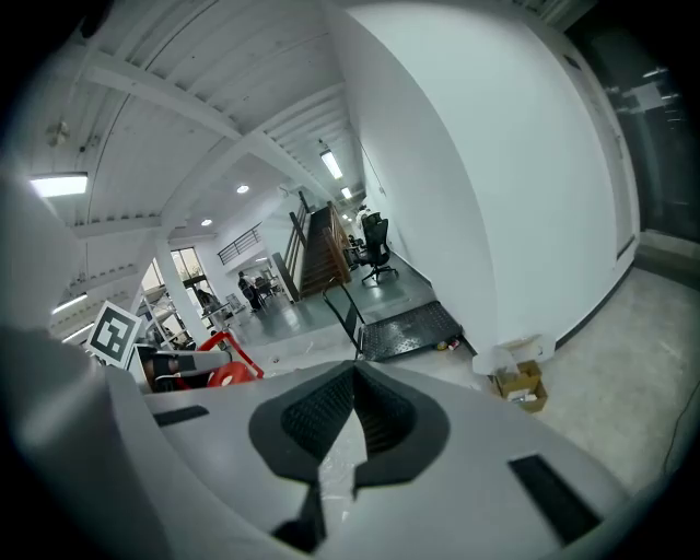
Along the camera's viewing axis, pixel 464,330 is 1.18 m out.
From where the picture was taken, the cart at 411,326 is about 1.56 m away.
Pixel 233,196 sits 6.24 m from the camera.
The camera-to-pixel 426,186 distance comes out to 0.97 m.
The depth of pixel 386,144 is 1.28 m.
